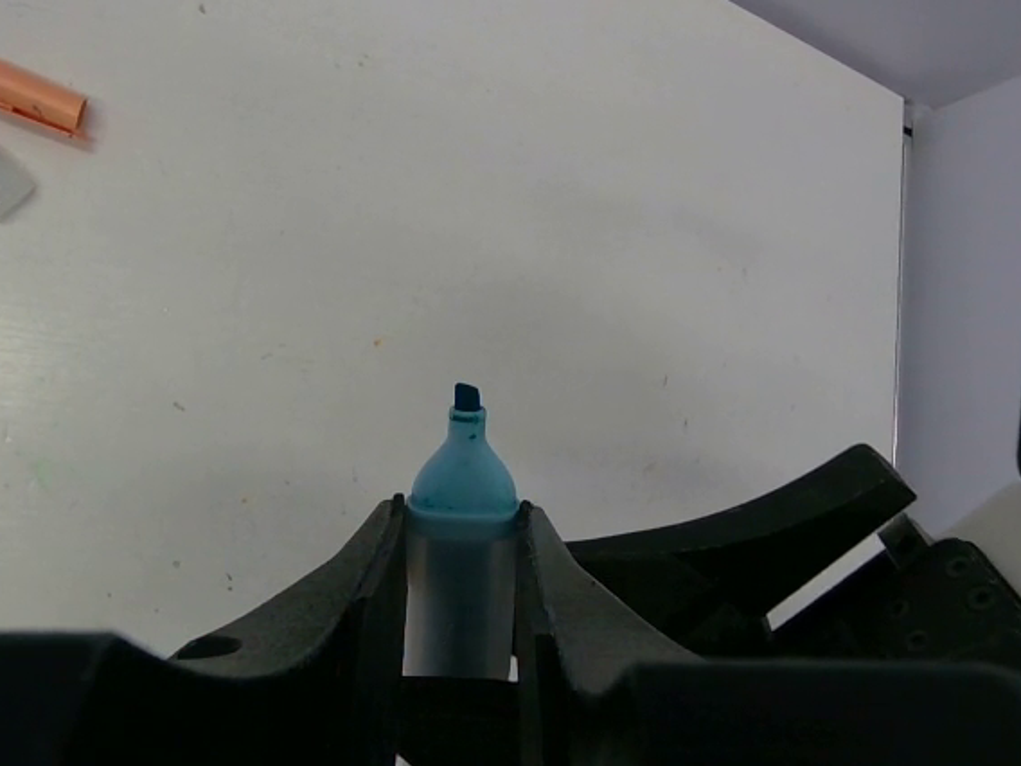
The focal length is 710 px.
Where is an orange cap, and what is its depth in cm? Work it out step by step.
Pixel: (17, 90)
Edge pixels: (18, 115), (35, 74)
Size in the image = √((35 − 18)² + (115 − 74)²) = 44 px
Real size ≈ 1.9 cm
Distance from the camera = focal length × real size ÷ size in the image = 710 × 1.9 ÷ 44 = 30.7 cm
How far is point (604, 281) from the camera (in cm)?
46.9
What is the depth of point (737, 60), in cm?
53.5
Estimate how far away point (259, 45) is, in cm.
35.4
